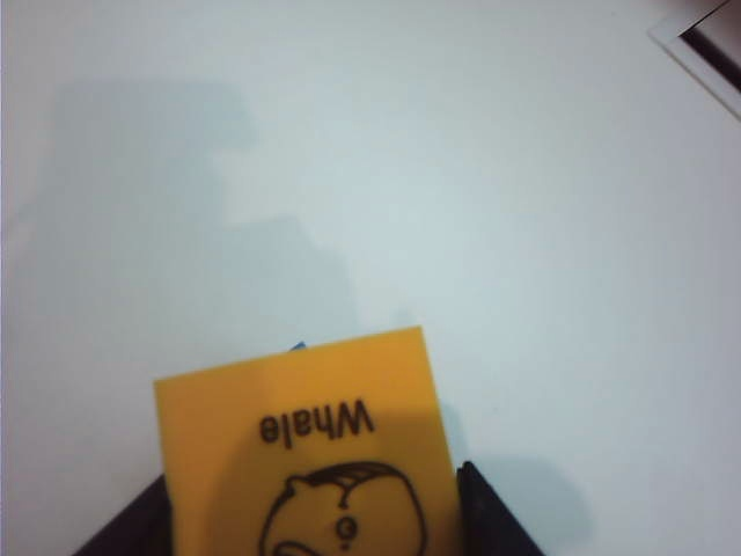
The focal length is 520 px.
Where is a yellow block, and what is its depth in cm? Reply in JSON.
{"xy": [308, 446], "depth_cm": 9.4}
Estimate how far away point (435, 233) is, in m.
0.24
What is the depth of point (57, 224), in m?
0.22
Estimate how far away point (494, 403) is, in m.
0.22
